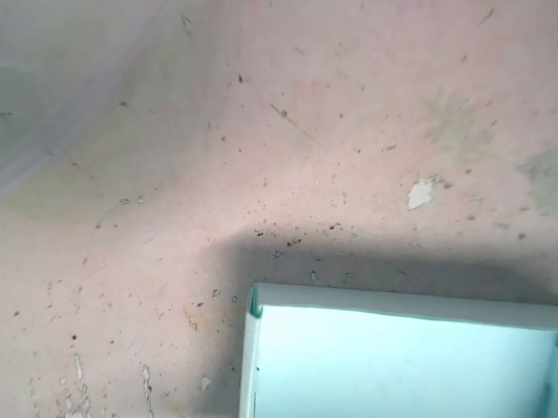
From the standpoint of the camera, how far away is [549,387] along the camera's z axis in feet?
0.706

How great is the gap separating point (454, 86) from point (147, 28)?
14.6cm

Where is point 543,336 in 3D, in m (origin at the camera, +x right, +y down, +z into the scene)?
(0.122, 0.060, 0.212)

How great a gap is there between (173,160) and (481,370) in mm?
188

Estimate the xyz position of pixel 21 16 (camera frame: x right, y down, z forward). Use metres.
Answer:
(-0.138, -0.098, 0.177)

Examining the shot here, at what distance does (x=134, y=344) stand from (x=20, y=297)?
0.080 meters

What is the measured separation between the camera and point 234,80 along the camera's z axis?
0.189 metres

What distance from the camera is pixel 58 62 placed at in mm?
181

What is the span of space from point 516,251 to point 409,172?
60 mm

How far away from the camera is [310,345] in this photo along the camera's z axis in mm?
206

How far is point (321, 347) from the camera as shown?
206mm

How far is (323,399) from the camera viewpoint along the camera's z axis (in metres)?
0.210

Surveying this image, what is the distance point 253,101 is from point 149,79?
0.055m

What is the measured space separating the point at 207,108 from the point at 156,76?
1.21 inches

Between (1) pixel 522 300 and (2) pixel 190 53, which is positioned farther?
(1) pixel 522 300

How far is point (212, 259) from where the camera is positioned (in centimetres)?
19.8

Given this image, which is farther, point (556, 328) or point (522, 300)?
point (522, 300)

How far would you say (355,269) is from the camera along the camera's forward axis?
0.203 metres

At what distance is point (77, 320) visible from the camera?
0.197 metres

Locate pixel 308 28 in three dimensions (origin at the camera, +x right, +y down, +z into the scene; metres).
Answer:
(0.010, -0.077, 0.189)
